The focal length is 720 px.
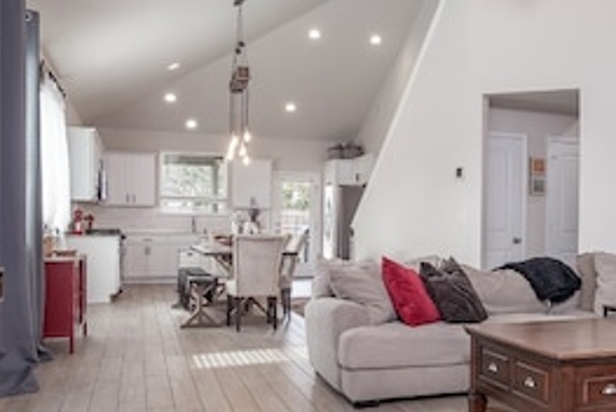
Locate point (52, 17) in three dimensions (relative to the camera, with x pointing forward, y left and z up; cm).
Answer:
(696, 210, 161)

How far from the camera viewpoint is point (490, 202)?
7471 mm

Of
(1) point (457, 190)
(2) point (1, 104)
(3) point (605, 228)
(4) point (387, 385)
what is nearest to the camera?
(4) point (387, 385)

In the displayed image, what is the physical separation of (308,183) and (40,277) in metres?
8.60

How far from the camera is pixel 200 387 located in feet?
16.8

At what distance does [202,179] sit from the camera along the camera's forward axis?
13726 millimetres

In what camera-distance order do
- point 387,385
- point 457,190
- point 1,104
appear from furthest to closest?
point 457,190
point 1,104
point 387,385

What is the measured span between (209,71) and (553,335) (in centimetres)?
947

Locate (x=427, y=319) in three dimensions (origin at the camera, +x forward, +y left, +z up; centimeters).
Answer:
(462, -79, -74)

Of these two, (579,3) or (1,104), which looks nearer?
(1,104)

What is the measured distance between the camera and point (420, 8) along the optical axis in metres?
11.1

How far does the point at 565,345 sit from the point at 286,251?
5237 mm

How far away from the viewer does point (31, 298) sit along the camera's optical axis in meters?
5.58

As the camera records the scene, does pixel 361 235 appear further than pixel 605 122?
Yes

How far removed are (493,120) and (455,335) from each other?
359cm

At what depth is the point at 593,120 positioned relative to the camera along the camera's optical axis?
6.34m

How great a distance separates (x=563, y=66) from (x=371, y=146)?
6.82 m

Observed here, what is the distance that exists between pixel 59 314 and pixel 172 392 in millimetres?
2053

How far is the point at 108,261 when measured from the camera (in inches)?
399

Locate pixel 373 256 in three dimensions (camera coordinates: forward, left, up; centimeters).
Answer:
(958, -90, -67)

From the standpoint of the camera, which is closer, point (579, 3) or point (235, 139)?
point (579, 3)

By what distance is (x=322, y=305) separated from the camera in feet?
16.1

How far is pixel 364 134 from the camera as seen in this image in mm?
13696
